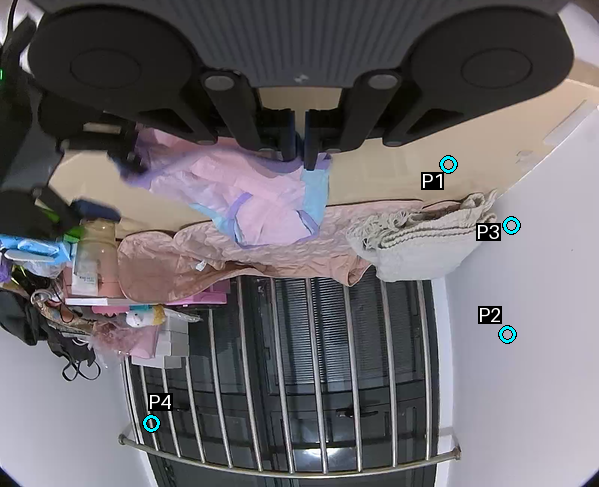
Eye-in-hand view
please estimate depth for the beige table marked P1 The beige table marked P1 sits about 37.7 cm away.
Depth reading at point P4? I'd estimate 97.4 cm.
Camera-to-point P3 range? Somewhere near 49.6 cm.
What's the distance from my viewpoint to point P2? Looks like 52.0 cm.
